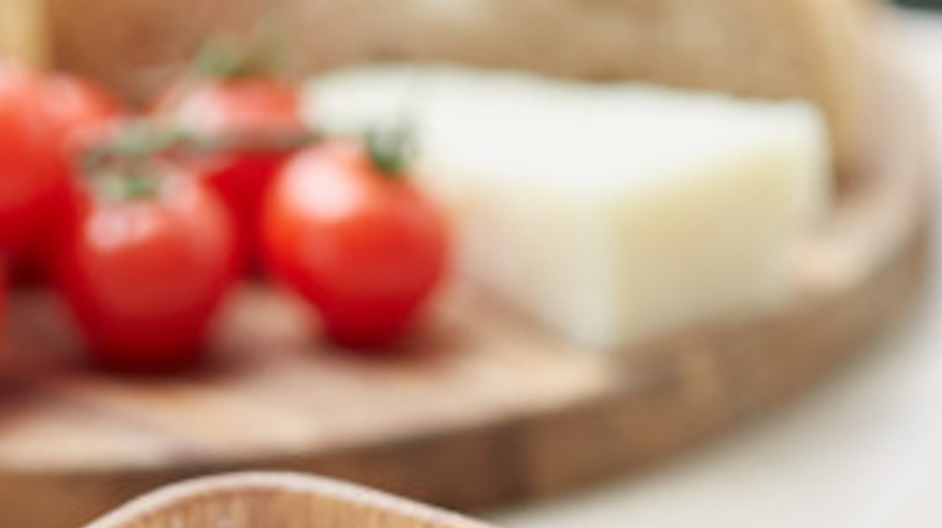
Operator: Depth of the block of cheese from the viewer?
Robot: 74.5 cm
